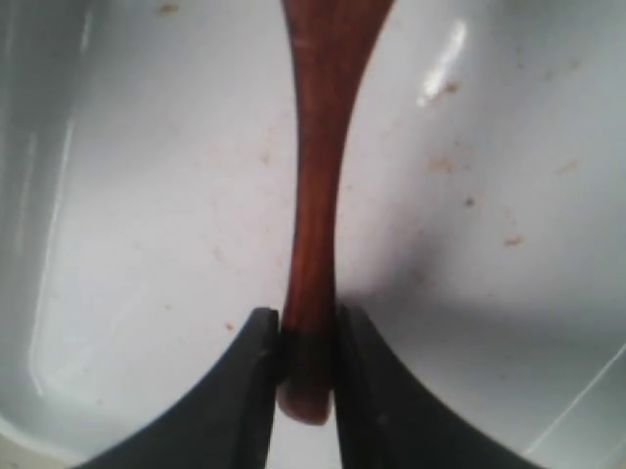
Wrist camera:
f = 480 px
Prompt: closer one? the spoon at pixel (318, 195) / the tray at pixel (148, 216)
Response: spoon

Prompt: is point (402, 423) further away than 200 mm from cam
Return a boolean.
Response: false

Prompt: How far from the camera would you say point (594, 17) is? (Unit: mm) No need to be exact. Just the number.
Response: 97

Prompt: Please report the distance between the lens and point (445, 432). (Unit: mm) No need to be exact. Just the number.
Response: 68

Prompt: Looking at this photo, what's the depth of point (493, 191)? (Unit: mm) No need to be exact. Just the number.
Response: 114

